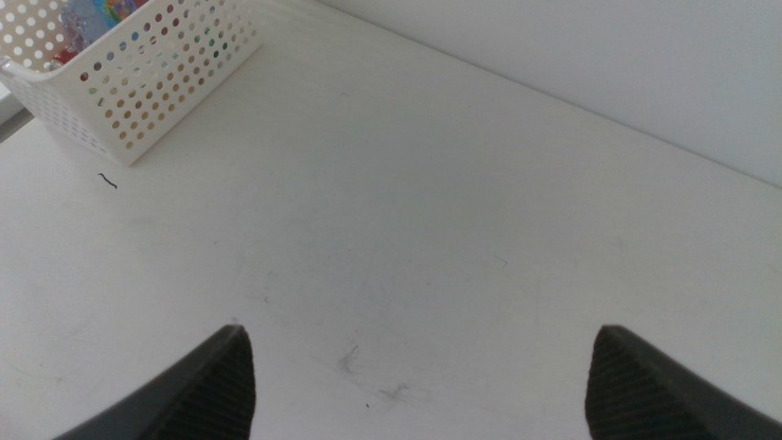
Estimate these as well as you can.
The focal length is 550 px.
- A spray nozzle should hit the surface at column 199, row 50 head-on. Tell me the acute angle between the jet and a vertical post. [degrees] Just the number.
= 86
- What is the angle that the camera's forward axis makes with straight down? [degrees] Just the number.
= 32
